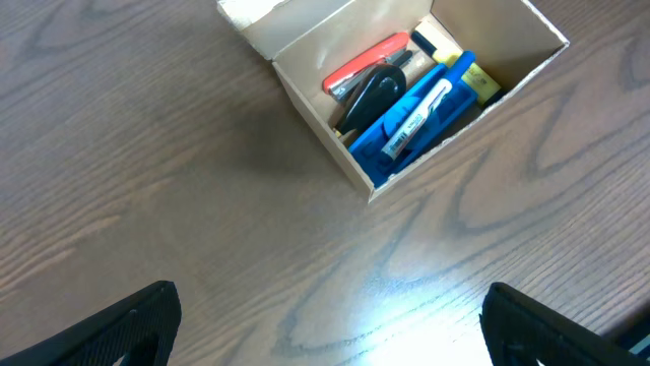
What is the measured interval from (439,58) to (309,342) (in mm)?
321

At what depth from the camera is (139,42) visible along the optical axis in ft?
1.304

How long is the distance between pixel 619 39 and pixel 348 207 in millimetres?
337

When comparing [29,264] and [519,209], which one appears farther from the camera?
[29,264]

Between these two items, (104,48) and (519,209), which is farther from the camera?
(104,48)

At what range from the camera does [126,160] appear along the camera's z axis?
1.224 ft

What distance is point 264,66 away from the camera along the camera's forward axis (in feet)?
1.236

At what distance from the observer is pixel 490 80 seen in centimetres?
33.6

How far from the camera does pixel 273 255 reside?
13.39 inches

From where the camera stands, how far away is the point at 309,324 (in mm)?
326

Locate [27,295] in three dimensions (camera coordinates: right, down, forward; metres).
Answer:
(-0.328, 0.122, 0.357)

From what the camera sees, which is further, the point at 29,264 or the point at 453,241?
the point at 29,264

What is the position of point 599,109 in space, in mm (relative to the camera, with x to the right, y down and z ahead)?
(280, -76, 335)

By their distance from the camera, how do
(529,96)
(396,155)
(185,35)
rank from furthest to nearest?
(185,35) → (529,96) → (396,155)

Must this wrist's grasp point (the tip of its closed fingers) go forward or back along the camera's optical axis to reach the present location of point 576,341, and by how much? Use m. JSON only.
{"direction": "back", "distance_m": 0.033}

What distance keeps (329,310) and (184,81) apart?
0.302m

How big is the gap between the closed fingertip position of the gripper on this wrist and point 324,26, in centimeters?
24.1

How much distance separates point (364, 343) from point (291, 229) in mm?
132

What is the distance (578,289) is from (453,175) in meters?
0.157

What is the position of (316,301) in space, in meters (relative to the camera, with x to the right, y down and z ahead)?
(-0.011, 0.117, 0.329)

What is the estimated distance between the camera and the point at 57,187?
375 mm

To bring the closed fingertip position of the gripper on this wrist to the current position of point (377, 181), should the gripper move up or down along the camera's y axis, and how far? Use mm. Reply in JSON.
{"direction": "up", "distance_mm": 36}

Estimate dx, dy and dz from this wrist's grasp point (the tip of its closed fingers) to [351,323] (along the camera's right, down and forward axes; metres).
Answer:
(0.025, 0.104, 0.227)

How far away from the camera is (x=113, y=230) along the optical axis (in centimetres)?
36.1

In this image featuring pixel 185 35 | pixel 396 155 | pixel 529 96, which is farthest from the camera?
pixel 185 35

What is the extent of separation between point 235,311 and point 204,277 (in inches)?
1.89

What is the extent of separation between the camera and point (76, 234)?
364mm
